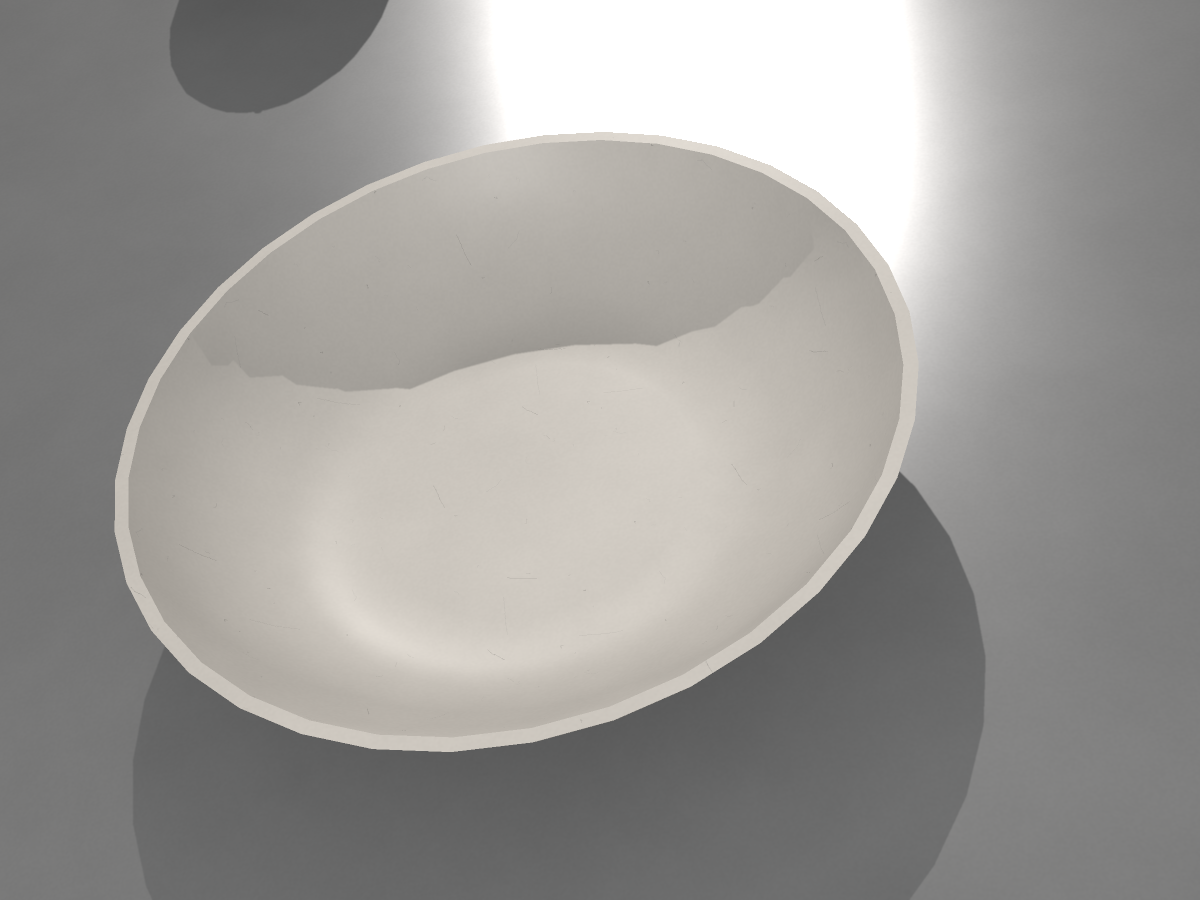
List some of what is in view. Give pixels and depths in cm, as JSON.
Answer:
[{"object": "bowl", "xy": [516, 441], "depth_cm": 39.8}]

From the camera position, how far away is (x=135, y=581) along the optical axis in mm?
355

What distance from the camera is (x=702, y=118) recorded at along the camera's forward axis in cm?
46.6

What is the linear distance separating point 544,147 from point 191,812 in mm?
173

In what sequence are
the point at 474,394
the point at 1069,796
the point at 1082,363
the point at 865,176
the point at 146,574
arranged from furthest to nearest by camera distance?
the point at 865,176 > the point at 474,394 > the point at 1082,363 > the point at 146,574 > the point at 1069,796

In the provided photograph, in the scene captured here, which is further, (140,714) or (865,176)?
(865,176)

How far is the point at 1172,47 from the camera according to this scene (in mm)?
447

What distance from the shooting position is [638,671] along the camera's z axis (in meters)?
0.339

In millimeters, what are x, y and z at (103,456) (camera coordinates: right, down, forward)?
(-119, 2, 428)

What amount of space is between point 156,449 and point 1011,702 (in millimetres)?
187

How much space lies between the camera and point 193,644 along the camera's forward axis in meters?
0.344

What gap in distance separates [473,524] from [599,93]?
15.2 cm

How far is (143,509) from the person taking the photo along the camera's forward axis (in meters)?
0.372

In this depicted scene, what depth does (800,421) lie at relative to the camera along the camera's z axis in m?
0.376

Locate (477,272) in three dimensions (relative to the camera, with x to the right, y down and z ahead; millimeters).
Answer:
(-29, -42, 425)

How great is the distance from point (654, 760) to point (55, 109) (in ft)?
0.994

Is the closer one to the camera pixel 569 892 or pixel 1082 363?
pixel 569 892

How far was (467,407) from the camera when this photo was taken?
0.408 meters
